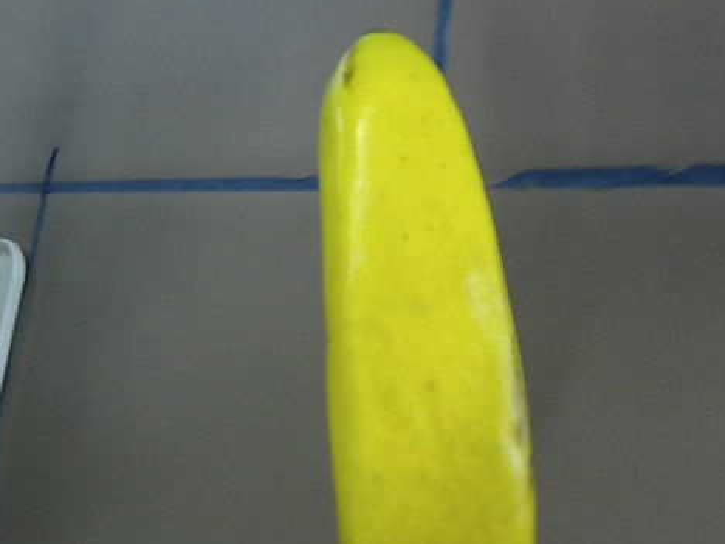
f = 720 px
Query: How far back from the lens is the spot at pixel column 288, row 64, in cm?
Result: 48.3 centimeters
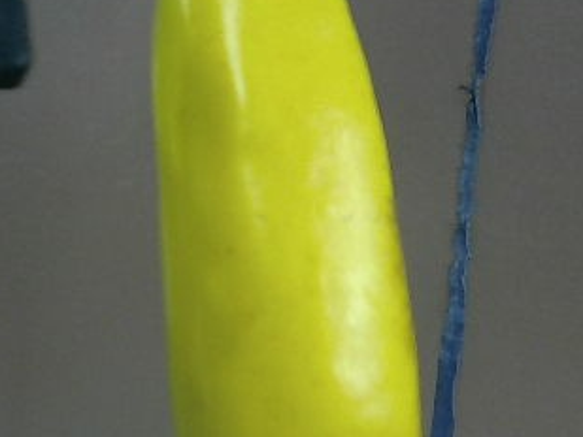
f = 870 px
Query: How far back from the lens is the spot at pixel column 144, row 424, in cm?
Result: 46.0 centimeters
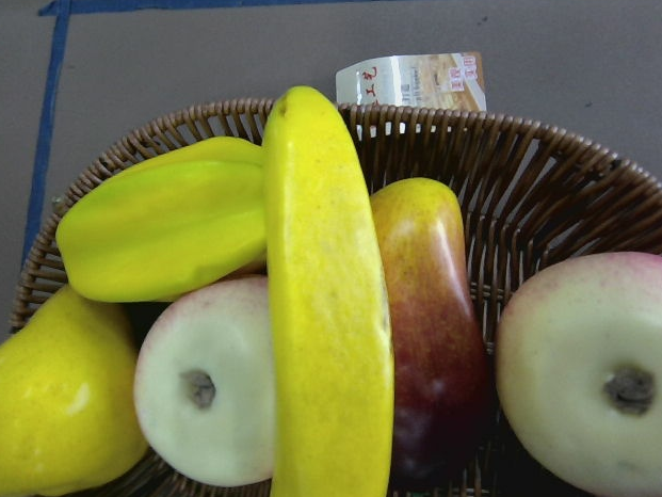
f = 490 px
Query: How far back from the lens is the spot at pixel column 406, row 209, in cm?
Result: 18.0 centimeters
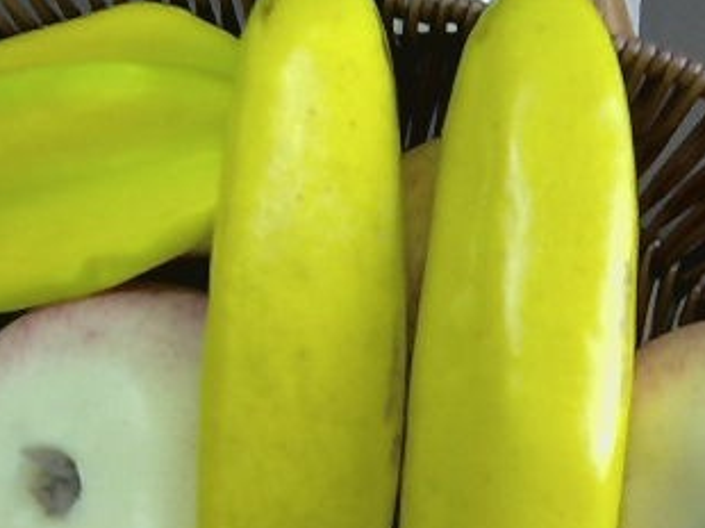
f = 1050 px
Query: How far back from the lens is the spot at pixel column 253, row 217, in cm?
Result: 18.9 centimeters
